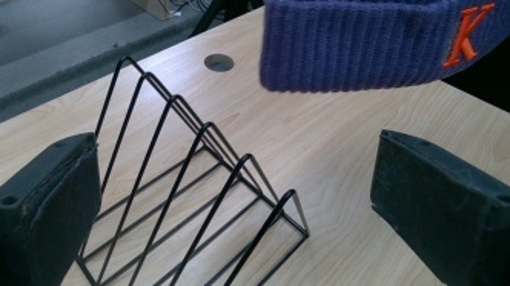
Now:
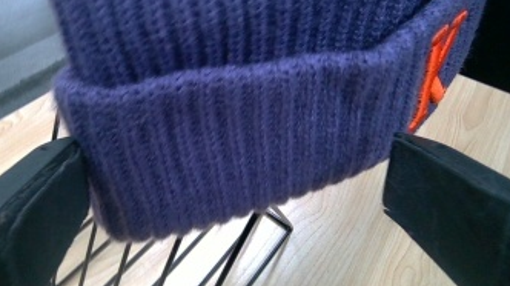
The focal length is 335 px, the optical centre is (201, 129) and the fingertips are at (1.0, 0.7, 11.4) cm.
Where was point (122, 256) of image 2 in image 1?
[149, 237]
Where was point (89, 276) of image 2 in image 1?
[116, 253]
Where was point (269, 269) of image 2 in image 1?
[283, 269]
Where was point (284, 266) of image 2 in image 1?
[298, 270]
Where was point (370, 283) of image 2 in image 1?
out of view
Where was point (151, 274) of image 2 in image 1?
[171, 261]
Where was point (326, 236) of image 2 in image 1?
[342, 245]
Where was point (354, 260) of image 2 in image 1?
[367, 272]
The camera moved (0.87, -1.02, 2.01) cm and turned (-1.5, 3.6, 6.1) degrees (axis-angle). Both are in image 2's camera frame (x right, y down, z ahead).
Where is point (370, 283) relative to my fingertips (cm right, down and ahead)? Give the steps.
Same point in image 1: out of view, so can't triangulate
Estimated depth ≈ 29.8 cm
Right of the camera ≈ 15.2 cm
Down from the camera ≈ 13.9 cm
From the fingertips = (right, down, depth) − fingertips = (15.2, 13.9, 29.8) − (1.0, 0.7, 11.4) = (14.2, 13.2, 18.4) cm
Would closing now pinch that exact spot? no
